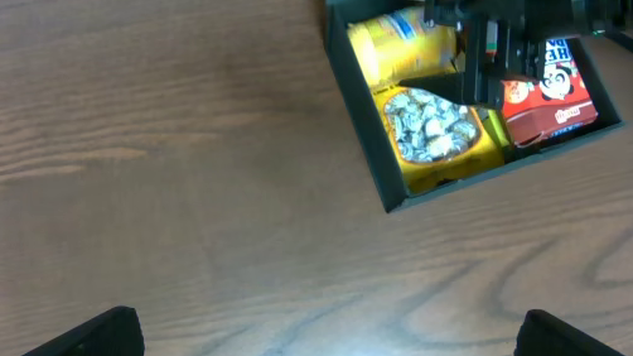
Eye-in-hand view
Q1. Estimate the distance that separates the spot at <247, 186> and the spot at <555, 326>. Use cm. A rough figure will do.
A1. The estimated distance from the spot at <555, 326> to the spot at <247, 186> is 34 centimeters.

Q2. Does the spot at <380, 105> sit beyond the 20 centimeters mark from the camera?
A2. Yes

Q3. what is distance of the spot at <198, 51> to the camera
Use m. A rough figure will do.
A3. Looking through the camera, the spot at <198, 51> is about 0.43 meters away.

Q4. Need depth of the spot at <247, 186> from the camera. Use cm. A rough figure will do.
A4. The range from the camera to the spot at <247, 186> is 40 centimeters.

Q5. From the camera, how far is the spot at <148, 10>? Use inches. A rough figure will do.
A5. In this image, the depth of the spot at <148, 10> is roughly 17 inches.

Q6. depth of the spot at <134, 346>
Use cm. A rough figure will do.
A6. From the viewpoint of this photo, the spot at <134, 346> is 9 centimeters away.

